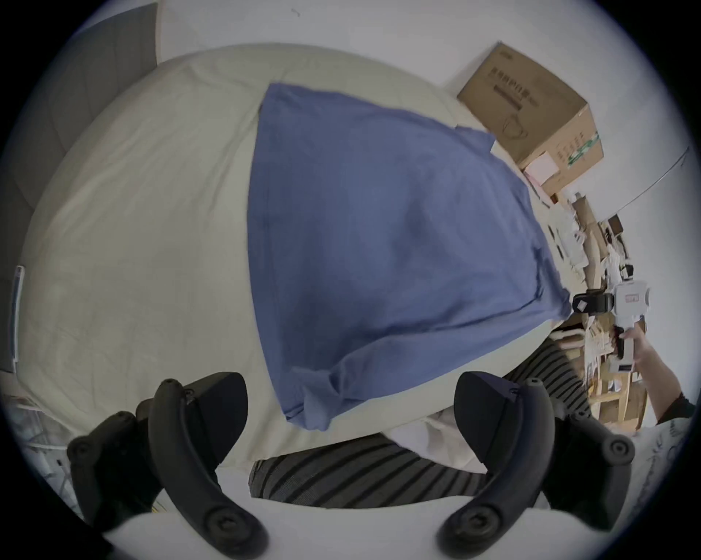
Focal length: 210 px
Query: In terms of distance from the camera, does the spot at x=463, y=160 exceed the spot at x=409, y=154? (yes/no)
Result: yes
Query: In terms of distance from the camera, does the spot at x=460, y=120 exceed the spot at x=286, y=244? (yes/no)
Result: yes
Query: How much distance separates the camera from the spot at x=308, y=167? Measure in centimeters.
Result: 19.4 cm
Query: If you stretched a string from the spot at x=427, y=236 straight to the spot at x=409, y=154, how long would it be? Measure in centimeters.
Result: 14.6 cm
Query: What's the depth to the spot at x=380, y=247? Measure in centimeters.
Result: 19.5 cm
Query: How far are the spot at x=460, y=120 and the spot at x=308, y=167 from each other? Measure in centimeters.
Result: 64.8 cm
